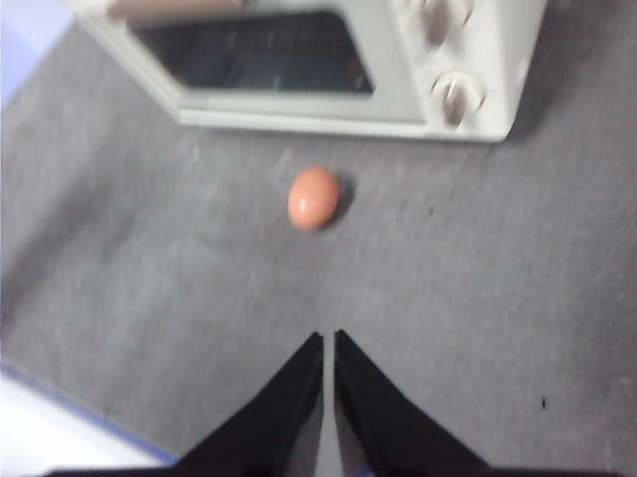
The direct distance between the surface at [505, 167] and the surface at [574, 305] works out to 12.3 centimetres.
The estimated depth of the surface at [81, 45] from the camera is 77.0 centimetres.
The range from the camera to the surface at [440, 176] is 38.5 centimetres.
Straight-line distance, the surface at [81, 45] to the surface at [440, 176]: 70.2 centimetres.
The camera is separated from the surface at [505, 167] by 36.5 centimetres.
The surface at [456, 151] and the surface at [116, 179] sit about 40.1 centimetres from each other.
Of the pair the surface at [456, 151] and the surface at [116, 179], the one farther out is the surface at [116, 179].
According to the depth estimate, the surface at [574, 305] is 30.0 centimetres from the camera.
